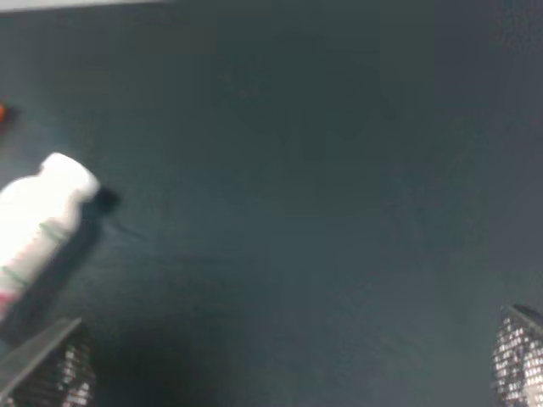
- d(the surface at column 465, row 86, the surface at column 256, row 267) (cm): 28.6
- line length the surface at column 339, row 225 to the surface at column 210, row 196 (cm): 12.3
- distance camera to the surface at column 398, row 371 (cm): 36.8
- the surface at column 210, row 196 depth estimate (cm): 47.5
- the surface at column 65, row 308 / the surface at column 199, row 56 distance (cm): 31.9
